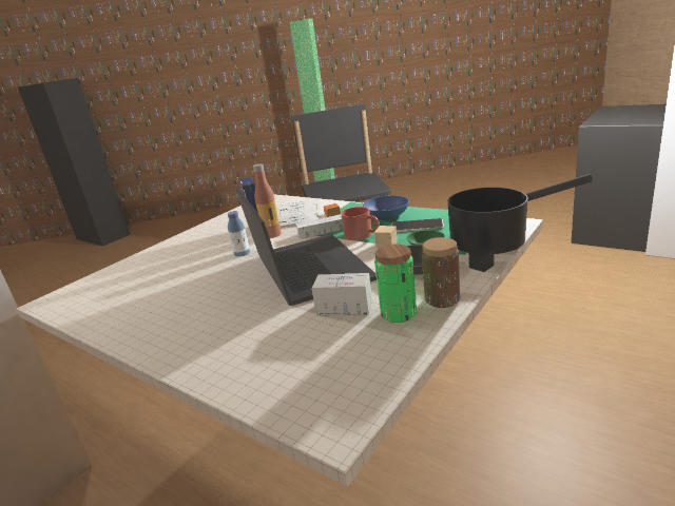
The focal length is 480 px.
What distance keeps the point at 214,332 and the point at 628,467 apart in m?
1.202

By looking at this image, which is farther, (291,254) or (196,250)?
(196,250)

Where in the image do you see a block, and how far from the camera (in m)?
(481, 258), 1.119 m

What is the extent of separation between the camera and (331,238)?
55.69 inches

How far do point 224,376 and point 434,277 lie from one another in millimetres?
457

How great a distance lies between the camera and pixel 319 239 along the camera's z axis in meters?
1.420

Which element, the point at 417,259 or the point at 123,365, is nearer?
the point at 123,365

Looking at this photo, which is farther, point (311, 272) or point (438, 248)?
point (311, 272)

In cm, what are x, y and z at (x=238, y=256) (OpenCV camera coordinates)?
(-29.3, 1.1, 141.6)

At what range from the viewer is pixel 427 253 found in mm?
971

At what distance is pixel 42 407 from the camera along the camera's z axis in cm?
146.2

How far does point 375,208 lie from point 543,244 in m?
1.502

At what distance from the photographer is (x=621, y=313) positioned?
6.546 feet

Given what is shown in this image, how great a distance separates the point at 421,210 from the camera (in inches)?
61.69

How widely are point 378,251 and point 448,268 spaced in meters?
0.148

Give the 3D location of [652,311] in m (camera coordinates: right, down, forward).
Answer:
(1.306, 0.243, 1.980)

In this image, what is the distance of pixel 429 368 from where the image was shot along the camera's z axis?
84.9 centimetres

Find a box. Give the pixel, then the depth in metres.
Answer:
(342, 294), 1.015 metres

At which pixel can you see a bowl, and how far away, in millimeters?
(387, 205), 1605 millimeters

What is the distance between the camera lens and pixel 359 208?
1.450m

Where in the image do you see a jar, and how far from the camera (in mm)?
(396, 283), 937 mm
